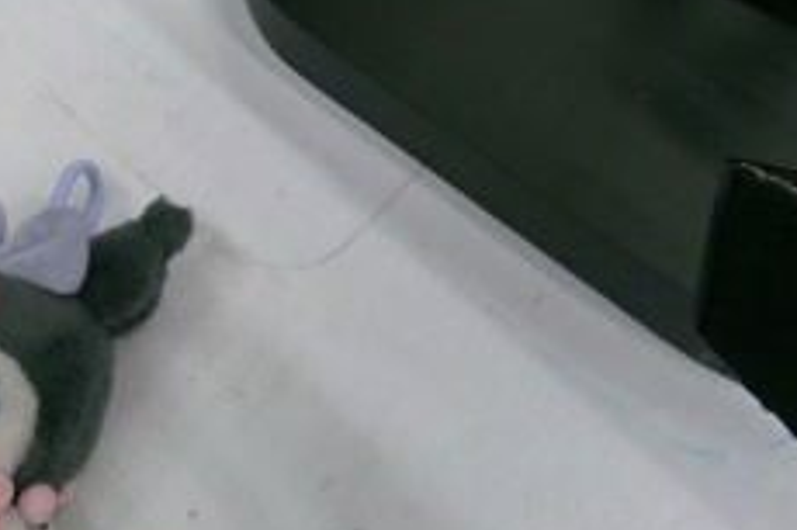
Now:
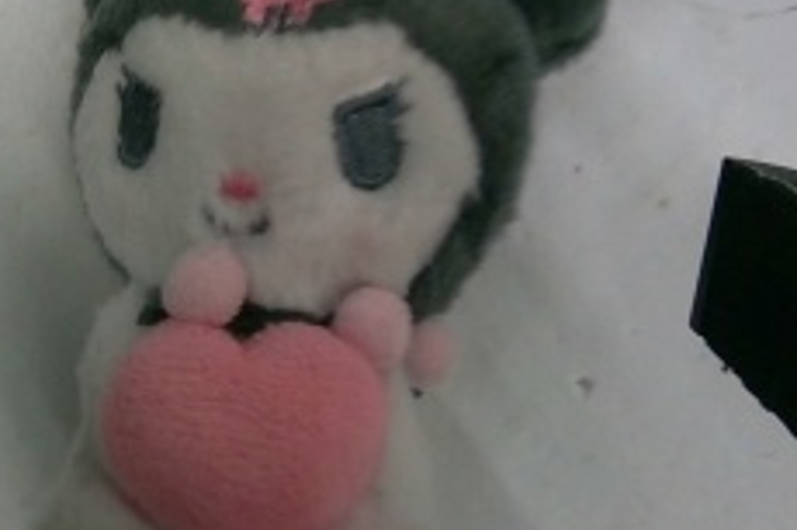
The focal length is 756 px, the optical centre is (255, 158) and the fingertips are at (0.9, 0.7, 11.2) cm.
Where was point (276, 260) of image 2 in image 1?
out of view
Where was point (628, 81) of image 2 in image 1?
[224, 318]
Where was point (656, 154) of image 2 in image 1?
[238, 363]
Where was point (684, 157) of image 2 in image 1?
[255, 363]
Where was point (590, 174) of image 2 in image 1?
[199, 381]
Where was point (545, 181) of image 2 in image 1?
[172, 388]
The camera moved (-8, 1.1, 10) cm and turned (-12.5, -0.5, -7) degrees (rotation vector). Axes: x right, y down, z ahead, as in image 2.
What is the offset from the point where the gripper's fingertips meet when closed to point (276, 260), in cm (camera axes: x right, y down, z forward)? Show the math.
Match in image 1: out of view, so can't triangulate
Estimated depth ≈ 8.4 cm
Right of the camera = (x − centre x) × depth / focal length = (276 − 255) × 8.4 / 756 = 0.2 cm
Down from the camera = (y − centre y) × depth / focal length = (260 − 158) × 8.4 / 756 = 1.1 cm
From the fingertips = (right, down, depth) − fingertips = (0.2, 1.1, 8.4) − (0.9, 0.7, 11.2) = (-0.7, 0.4, -2.8) cm
Between the fingers? maybe
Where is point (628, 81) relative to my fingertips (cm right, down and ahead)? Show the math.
Match in image 1: (224, 318)
Lens distortion: small
Without the rotation = (224, 318) rotated by (12.5, 0.5, 7) degrees = (222, 147)
Disparity in x = 222 − 628 = -406 px
Pixels from centre = 222 − 255 = -33 px
Depth = (focal length × move right − pixels from centre × move ahead) / disparity = (756 × (-8) − (-33) × 10) / (-406) = (-6048 − (-330)) / (-406) = -5718 / (-406) = 14.1 cm
Right of the camera = (x − centre x) × depth / focal length = (628 − 255) × 14.1 / 756 = 7.0 cm
Down from the camera = (y − centre y) × depth / focal length = (81 − 158) × 14.1 / 756 = -1.4 cm
From the fingertips = (right, down, depth) − fingertips = (7.0, -1.4, 14.1) − (0.9, 0.7, 11.2) = (6.1, -2.1, 2.9) cm
Between the fingers? no
